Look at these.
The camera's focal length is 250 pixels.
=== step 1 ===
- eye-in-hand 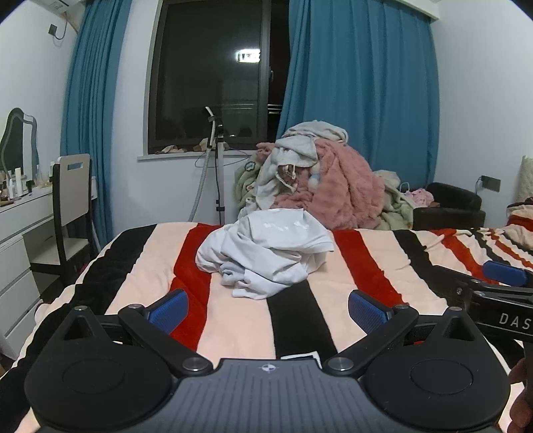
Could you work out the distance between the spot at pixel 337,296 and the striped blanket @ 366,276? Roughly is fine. 13 centimeters
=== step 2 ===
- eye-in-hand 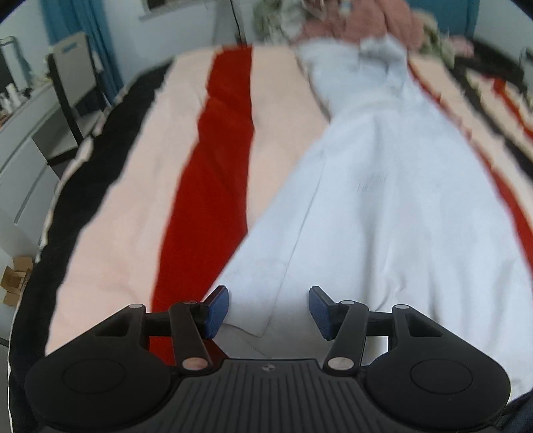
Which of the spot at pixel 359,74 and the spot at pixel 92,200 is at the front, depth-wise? The spot at pixel 92,200
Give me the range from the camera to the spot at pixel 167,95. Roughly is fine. 36 centimeters
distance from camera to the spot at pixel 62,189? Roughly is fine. 25 centimeters
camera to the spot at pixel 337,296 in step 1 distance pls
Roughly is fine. 44 centimeters
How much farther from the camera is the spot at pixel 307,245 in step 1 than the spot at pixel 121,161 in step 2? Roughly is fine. 22 centimeters
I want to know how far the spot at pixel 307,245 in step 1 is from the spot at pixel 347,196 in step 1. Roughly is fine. 82 centimeters
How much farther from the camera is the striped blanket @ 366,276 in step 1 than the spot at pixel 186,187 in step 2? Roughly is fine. 28 centimeters
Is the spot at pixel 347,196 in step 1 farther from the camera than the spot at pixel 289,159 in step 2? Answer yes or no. Yes
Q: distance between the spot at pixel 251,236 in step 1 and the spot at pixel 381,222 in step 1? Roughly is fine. 105 centimeters
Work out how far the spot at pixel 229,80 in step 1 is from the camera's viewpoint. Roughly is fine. 166 centimeters
